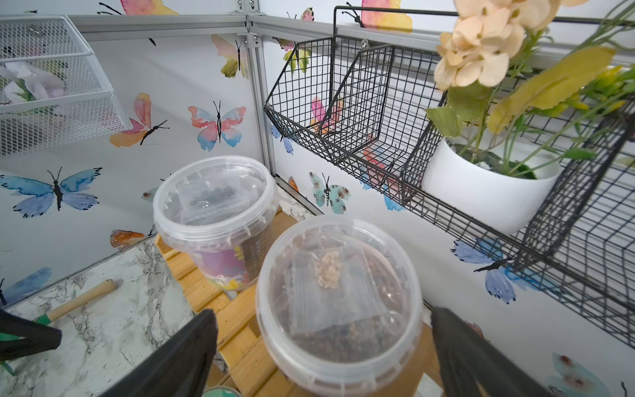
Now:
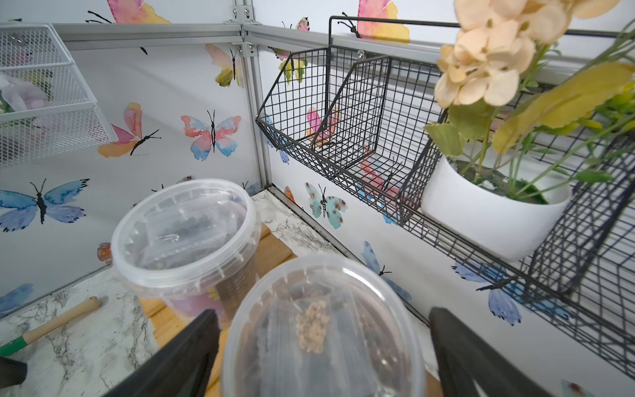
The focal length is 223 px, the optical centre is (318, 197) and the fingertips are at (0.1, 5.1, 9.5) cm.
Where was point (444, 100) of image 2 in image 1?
[443, 83]
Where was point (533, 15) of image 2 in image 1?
[523, 3]
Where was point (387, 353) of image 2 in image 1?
[392, 289]
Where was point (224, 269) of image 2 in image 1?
[250, 228]
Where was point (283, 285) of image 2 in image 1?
[302, 240]
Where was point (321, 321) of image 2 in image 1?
[336, 265]
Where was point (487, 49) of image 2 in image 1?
[482, 35]
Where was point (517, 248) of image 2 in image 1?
[510, 221]
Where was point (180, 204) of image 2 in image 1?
[206, 177]
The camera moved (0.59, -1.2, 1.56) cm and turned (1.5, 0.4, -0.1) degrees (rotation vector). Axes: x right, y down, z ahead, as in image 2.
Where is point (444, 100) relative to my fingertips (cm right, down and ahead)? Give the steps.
In image 1: (443, 83)
Lens distortion: small
With the camera's turn undone = (443, 83) rotated by (-1.5, -0.4, 0.1) degrees = (440, 91)
Shift in y = 91 - 100 = -9 px, too small to triangulate
Depth by eye ≈ 13.7 cm
Right of the camera ≈ 7.7 cm
Down from the camera ≈ -5.6 cm
From the fingertips = (right, down, depth) - fingertips = (7.7, -5.6, 13.7) - (0.1, 5.1, 9.5) = (7.6, -10.7, 4.2) cm
Between the fingers? no
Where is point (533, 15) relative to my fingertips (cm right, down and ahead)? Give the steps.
In image 1: (523, 3)
Lens distortion: small
With the camera's turn undone = (523, 3) rotated by (-1.5, -0.4, 0.1) degrees = (516, 15)
Shift in x = 516 - 533 = -17 px
Pixels from centre = 516 - 318 = 198 px
Depth = (focal length · move right - pixels from centre · move ahead) / shift = (223 · 0.59 - 198 · 1.56) / (-17) = (131.57 - 308.88) / (-17) = -177.31 / (-17) = 10.4 cm
Right of the camera ≈ 10.1 cm
Down from the camera ≈ -8.0 cm
From the fingertips = (right, down, depth) - fingertips = (10.1, -8.0, 10.4) - (0.1, 5.1, 9.5) = (10.0, -13.1, 0.9) cm
Between the fingers? no
